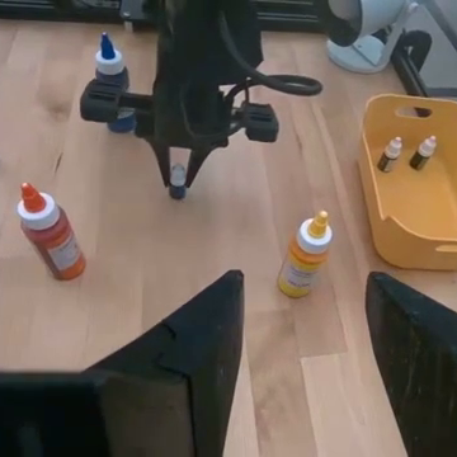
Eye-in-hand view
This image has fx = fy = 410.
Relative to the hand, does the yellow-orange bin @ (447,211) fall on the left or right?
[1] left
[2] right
[2]
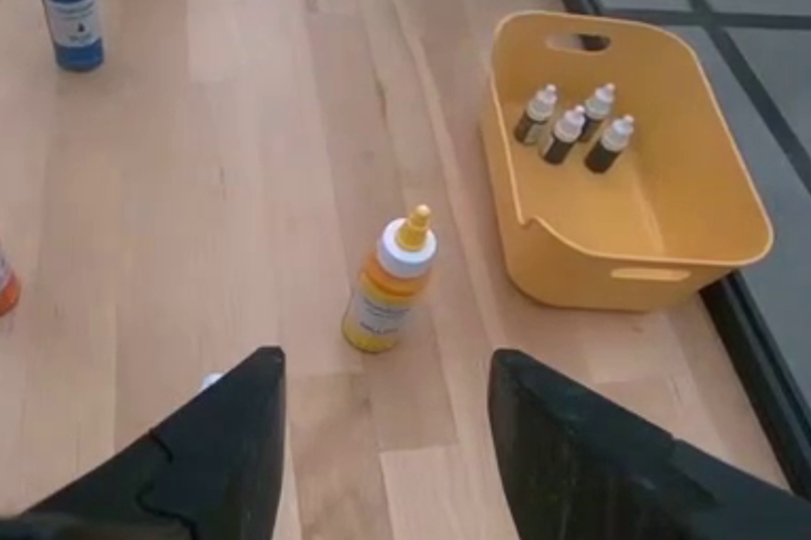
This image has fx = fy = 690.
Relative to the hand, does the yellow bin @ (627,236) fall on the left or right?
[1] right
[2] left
[1]
